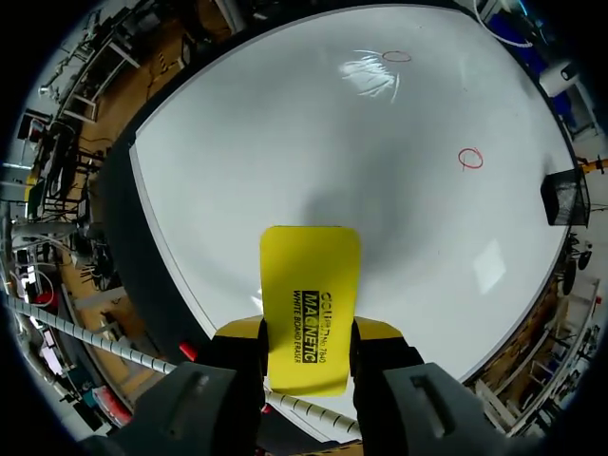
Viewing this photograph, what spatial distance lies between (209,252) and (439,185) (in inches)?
9.57

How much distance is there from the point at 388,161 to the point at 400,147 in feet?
0.071

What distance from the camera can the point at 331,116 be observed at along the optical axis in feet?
0.573

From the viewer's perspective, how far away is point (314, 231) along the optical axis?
3.47 inches

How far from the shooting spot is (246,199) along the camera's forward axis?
18.2 centimetres

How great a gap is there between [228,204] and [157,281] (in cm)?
14.5

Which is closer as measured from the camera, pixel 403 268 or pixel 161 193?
pixel 403 268

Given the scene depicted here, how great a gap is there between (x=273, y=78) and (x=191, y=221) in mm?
188

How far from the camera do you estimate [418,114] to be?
0.546ft

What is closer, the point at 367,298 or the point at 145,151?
the point at 367,298

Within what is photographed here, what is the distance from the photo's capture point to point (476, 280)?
0.163m

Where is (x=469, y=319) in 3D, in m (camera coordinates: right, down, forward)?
(0.190, 0.103, 0.163)

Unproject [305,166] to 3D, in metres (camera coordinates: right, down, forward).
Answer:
(-0.003, -0.061, 0.177)

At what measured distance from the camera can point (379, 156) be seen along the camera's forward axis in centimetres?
17.2

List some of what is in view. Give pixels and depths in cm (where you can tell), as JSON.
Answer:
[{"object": "black mesh pen holder", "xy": [562, 195]}, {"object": "eraser", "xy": [309, 295], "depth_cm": 8.9}]

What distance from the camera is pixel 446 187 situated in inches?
6.53

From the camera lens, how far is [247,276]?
18.3 cm
